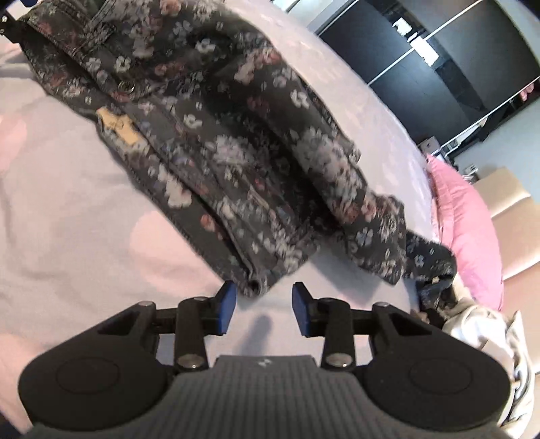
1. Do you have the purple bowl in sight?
no
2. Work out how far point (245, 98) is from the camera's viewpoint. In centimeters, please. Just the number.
20.2
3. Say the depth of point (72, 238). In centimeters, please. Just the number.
11.5
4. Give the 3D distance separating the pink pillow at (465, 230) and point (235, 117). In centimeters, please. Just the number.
80.4
